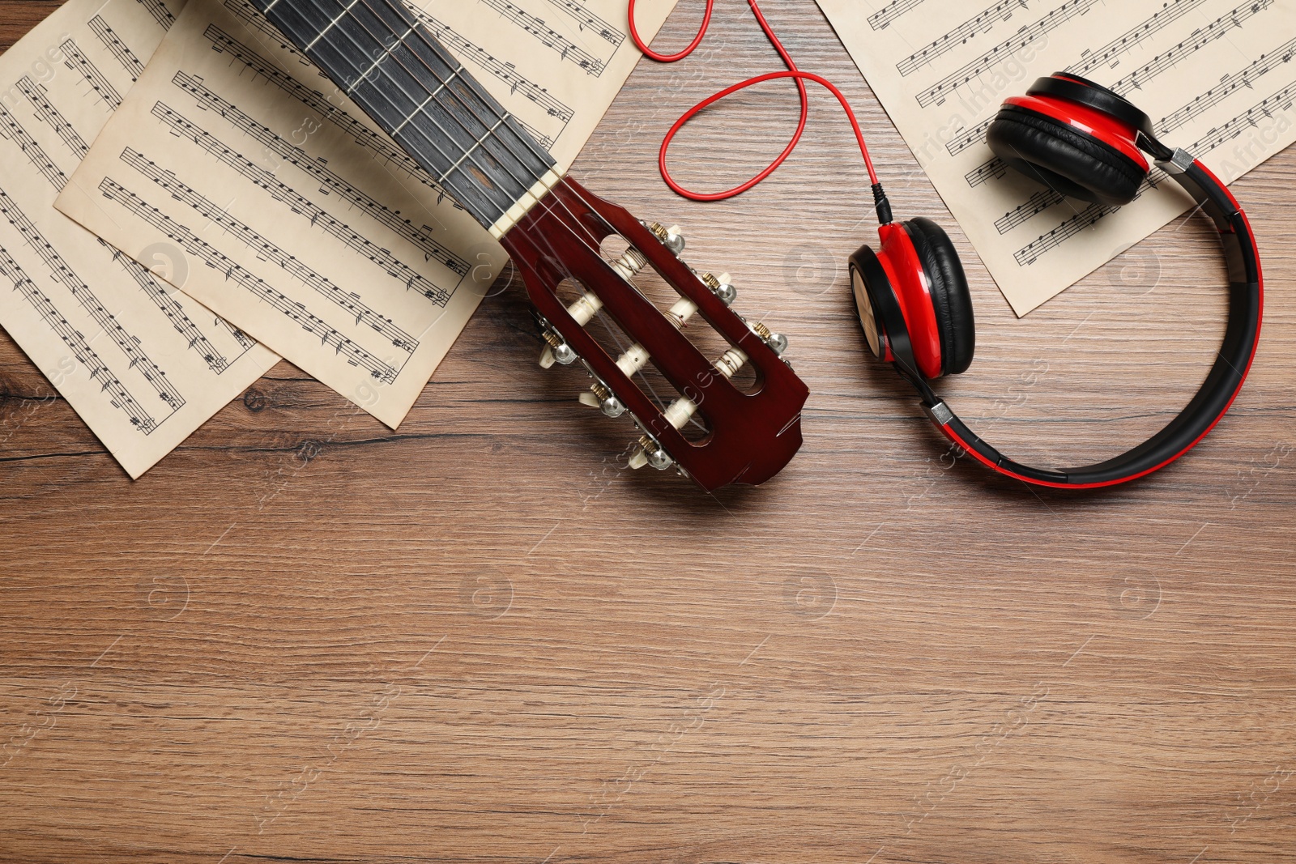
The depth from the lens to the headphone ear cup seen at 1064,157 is 43.6 cm.
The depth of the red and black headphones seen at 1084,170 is 43.7 cm.
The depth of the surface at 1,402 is 50.7 cm.
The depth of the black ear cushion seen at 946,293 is 43.9 cm.
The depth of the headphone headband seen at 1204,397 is 47.4 cm.
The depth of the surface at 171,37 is 49.3 cm.
